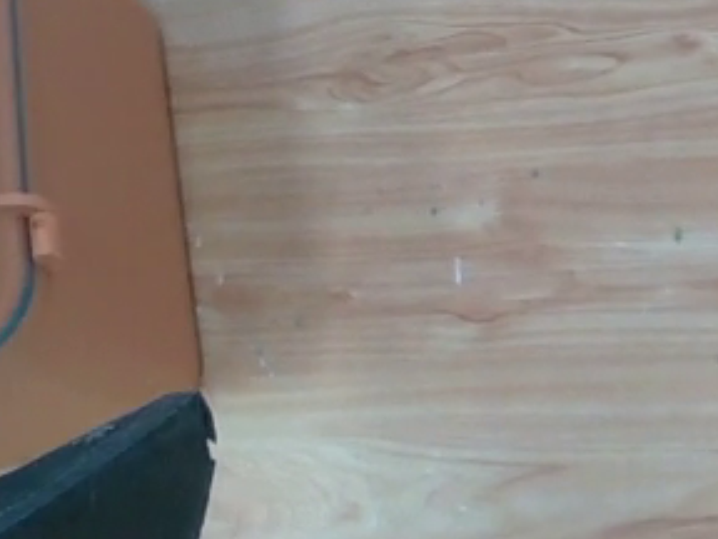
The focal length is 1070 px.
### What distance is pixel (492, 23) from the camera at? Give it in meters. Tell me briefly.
Looks like 0.479 m.

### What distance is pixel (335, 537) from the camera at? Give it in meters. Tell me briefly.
Looks like 0.427 m.

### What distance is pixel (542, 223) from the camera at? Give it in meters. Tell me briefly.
Looks like 0.441 m.

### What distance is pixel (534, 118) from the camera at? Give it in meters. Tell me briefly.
Looks like 0.458 m.

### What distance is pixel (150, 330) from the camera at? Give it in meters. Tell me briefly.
Looks like 0.429 m.

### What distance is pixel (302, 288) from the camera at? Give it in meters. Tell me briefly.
Looks like 0.467 m.

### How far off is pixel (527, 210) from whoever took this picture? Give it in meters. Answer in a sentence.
Pixel (527, 210) sits about 0.445 m away.

